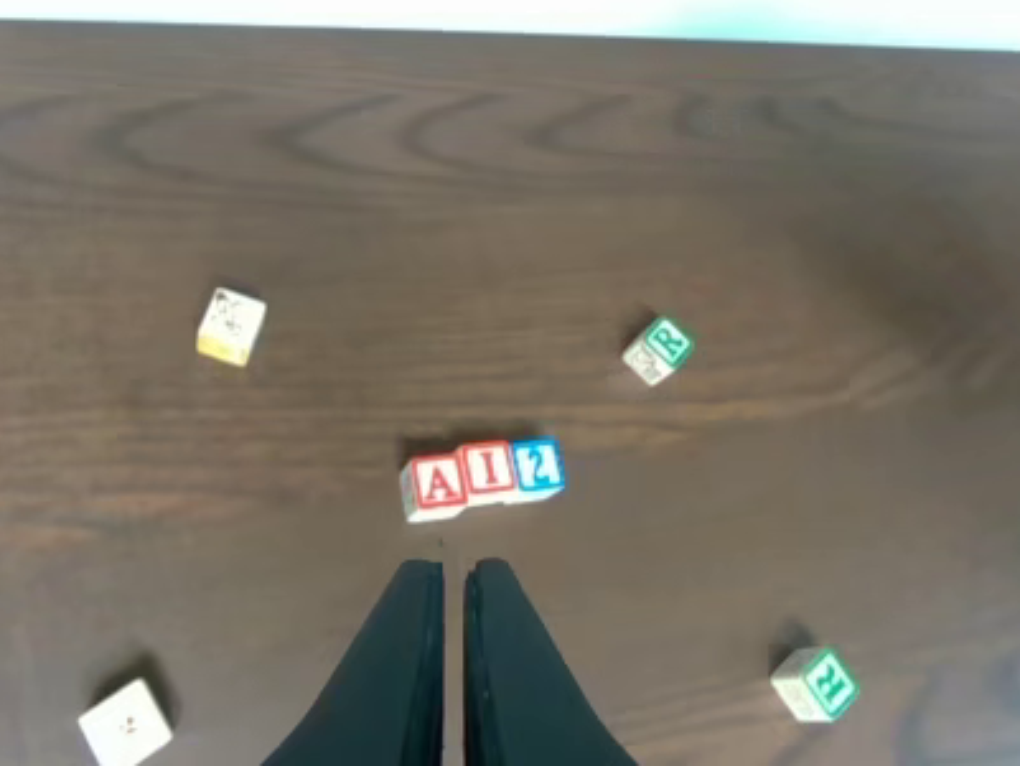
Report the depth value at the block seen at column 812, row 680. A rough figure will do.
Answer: 0.47 m.
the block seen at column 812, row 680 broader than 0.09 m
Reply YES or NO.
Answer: NO.
